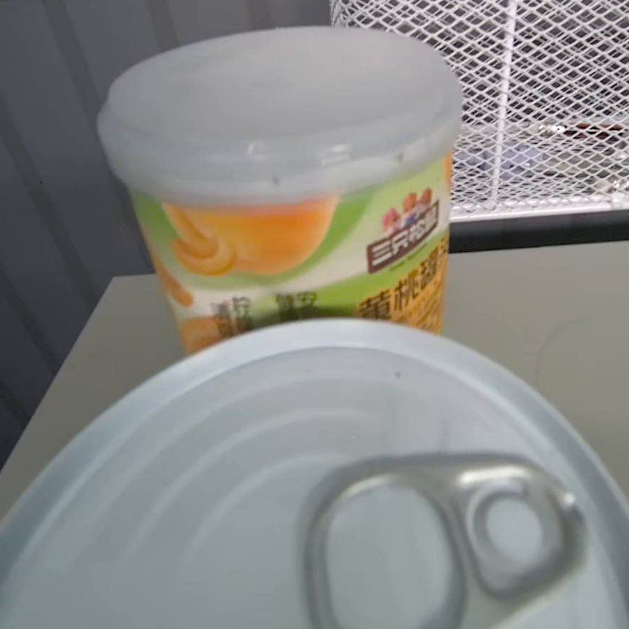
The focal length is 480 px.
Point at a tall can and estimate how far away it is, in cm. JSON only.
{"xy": [279, 140], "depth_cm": 8.2}
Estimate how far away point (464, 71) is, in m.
0.185
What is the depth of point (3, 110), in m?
0.297
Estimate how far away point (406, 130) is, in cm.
8.7
